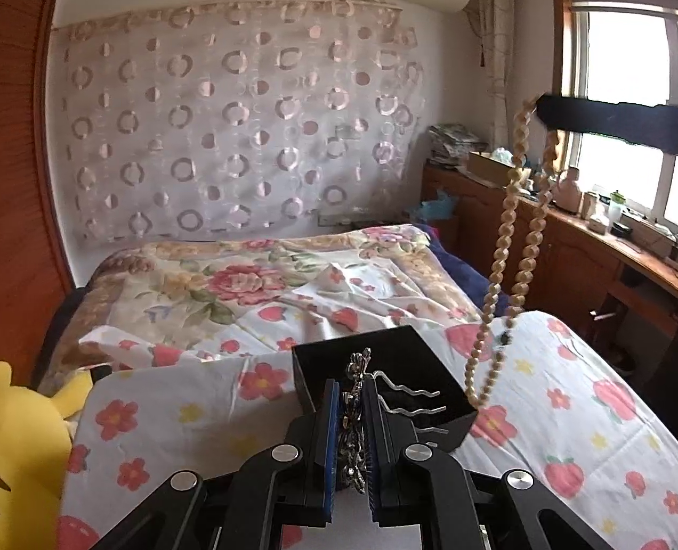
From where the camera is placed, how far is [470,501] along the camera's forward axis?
0.054 m

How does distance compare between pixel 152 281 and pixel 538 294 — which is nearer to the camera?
pixel 152 281

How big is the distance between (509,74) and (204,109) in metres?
1.932

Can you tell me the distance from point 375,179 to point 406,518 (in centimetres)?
219.2

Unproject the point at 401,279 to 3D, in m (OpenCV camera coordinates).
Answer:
(0.217, 0.013, 1.127)

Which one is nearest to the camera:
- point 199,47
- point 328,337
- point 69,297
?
point 328,337

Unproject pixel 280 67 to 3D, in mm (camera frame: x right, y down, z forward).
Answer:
(-349, -1232, 1634)

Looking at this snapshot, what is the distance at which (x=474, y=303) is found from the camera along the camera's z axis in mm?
1024

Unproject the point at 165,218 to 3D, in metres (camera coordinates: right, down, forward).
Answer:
(-1.069, -0.369, 1.811)

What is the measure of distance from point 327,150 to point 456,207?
888mm

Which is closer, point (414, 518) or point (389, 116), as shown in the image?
point (414, 518)

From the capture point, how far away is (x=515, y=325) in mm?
435

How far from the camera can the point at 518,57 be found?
1.603m

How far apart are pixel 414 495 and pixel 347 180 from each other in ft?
6.996

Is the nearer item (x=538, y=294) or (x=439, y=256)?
(x=439, y=256)

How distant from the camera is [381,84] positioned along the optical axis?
1.846 meters

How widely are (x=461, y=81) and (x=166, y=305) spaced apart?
2.328 m

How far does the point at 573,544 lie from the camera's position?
0.037 metres

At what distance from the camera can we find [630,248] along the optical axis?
100.1 centimetres

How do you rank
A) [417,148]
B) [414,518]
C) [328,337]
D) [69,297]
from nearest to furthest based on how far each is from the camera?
[414,518], [328,337], [69,297], [417,148]

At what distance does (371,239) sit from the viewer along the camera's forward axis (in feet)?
4.558

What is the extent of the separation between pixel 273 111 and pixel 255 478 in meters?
2.008

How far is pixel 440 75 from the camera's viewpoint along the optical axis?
75.82 inches
